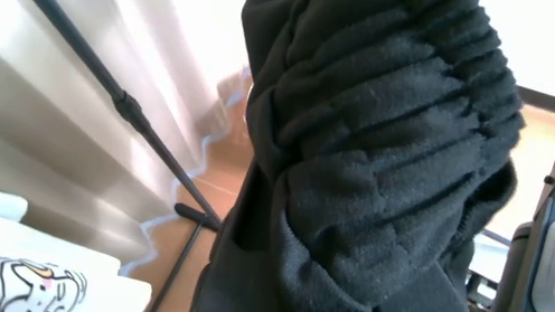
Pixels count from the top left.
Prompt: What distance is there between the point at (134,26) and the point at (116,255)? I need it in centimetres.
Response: 65.2 cm

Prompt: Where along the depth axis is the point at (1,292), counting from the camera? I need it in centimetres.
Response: 46.7 cm

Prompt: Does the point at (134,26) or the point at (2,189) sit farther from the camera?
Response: the point at (134,26)

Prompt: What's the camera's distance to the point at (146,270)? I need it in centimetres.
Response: 126.1 cm

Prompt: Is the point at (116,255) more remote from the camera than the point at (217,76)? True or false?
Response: false

